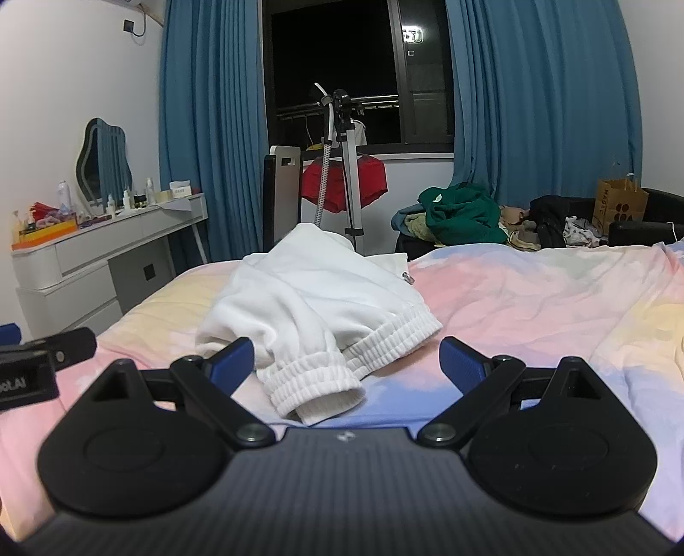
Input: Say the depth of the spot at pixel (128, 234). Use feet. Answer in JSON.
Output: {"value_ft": 4.0}
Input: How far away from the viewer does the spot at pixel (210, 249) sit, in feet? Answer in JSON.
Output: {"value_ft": 6.7}
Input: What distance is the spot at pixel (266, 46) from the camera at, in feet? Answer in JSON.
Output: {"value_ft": 5.7}
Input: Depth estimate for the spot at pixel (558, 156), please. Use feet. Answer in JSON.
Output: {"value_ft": 5.0}
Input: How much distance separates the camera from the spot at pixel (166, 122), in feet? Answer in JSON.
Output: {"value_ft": 5.9}
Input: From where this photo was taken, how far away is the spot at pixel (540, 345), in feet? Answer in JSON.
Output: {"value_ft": 1.2}
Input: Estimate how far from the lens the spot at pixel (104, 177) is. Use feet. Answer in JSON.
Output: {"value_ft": 4.5}
